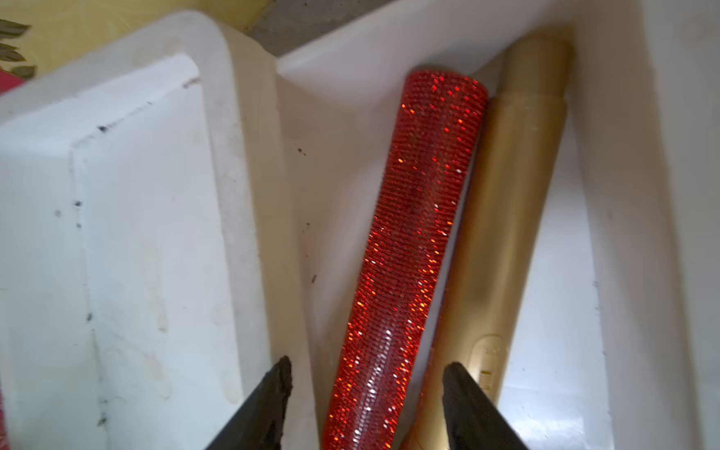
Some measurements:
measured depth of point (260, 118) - 10.2 centimetres
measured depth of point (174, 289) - 12.7 centimetres
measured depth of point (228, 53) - 9.4 centimetres
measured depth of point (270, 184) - 10.3 centimetres
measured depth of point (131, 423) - 15.6 centimetres
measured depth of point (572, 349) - 14.7 centimetres
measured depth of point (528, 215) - 11.8 centimetres
